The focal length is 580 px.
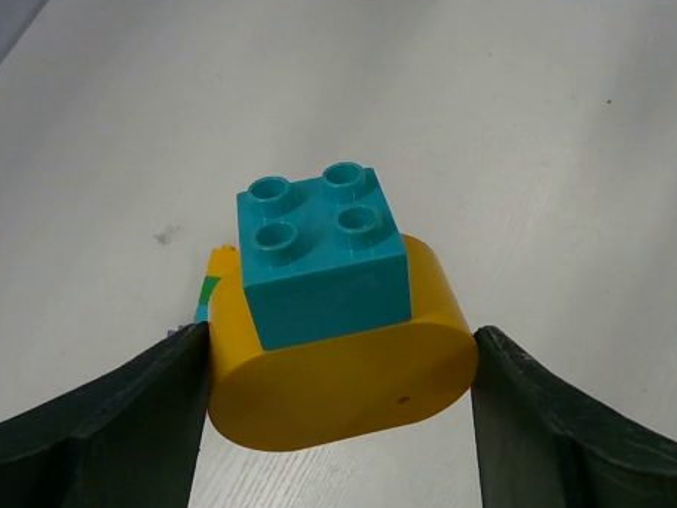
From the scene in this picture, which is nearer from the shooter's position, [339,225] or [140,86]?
[339,225]

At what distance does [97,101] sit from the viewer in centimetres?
49.6

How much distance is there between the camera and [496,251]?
36.7cm

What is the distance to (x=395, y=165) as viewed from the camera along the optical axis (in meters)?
0.406

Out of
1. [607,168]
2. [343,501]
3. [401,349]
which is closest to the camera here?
[401,349]

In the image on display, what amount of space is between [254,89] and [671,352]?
1.128ft

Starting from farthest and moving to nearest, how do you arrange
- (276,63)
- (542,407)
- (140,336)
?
(276,63)
(140,336)
(542,407)

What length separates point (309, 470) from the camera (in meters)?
0.348

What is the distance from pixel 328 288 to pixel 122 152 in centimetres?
41.1

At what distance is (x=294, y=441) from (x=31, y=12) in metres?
0.582

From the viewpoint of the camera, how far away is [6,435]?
0.262ft

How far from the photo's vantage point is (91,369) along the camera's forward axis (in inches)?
16.10

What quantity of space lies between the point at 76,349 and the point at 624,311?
36.7cm

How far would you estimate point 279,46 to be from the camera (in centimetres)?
46.8

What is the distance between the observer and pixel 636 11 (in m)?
0.403

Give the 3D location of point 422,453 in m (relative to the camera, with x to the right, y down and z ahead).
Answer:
(0.049, 0.118, 0.336)

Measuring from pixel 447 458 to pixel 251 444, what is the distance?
8.93 inches

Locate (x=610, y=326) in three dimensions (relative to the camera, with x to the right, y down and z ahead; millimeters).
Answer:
(161, 42, 335)

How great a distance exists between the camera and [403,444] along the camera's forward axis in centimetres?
34.0

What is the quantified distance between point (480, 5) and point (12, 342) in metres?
0.430

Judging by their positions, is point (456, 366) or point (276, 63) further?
point (276, 63)

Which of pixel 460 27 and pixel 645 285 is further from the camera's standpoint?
pixel 460 27

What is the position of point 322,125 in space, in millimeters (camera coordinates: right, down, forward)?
(-11, -94, 432)
